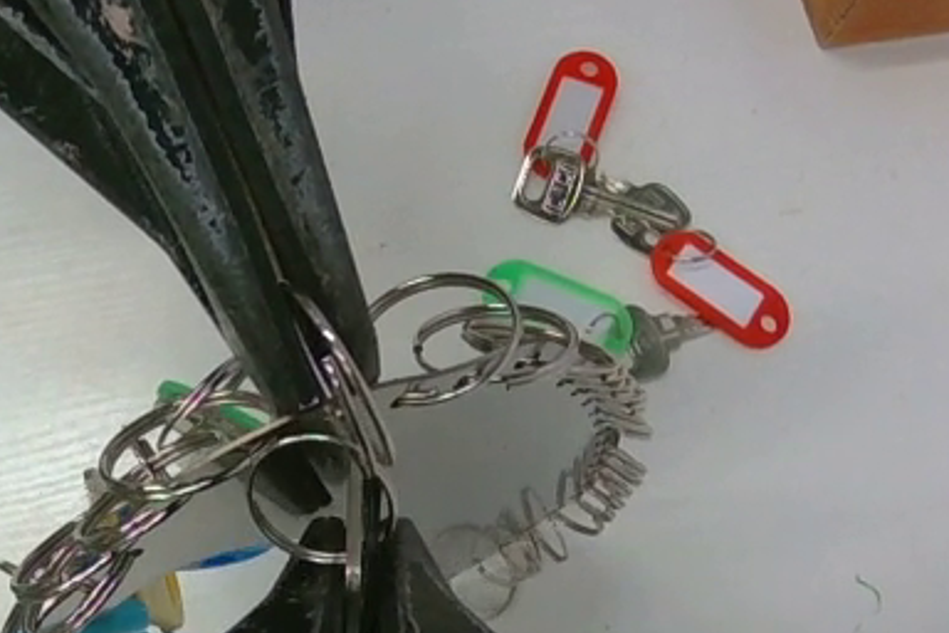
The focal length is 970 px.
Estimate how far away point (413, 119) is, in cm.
31.9
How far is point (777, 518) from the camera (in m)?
0.285
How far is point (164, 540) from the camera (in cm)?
14.1
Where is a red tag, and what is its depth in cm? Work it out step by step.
Location: (737, 300)
Opposite edges: (658, 243), (784, 335)
Span in pixels = sqrt((784 - 658)^2 + (335 - 243)^2) = 156 px
Physical span ≈ 4.9 cm
Distance = focal length * physical span / span in pixels = 970 * 4.9 / 156 = 30.5 cm
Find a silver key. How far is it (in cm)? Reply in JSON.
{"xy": [661, 335], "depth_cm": 30.0}
